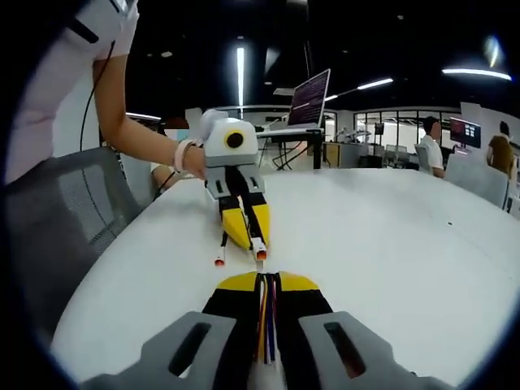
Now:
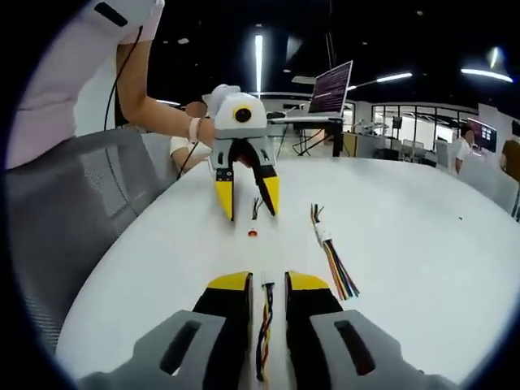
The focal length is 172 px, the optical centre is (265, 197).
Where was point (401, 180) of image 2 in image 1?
[386, 187]
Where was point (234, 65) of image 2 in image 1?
[215, 78]
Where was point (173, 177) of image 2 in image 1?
[153, 194]
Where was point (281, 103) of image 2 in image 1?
[264, 116]
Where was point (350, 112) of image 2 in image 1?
[332, 122]
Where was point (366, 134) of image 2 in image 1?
[349, 142]
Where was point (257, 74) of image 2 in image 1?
[239, 87]
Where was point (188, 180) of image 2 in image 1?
[166, 201]
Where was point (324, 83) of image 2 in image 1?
[302, 93]
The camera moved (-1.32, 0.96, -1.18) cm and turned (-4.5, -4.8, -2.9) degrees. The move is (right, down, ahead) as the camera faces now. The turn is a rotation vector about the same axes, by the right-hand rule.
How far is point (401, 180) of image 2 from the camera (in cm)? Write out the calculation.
Same point in image 1: (386, 187)
Lens distortion: too large to triangulate
Estimated depth ≈ 38.1 cm
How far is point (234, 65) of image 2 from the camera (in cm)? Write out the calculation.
Same point in image 1: (215, 78)
Lens distortion: too large to triangulate
Estimated depth ≈ 332.7 cm
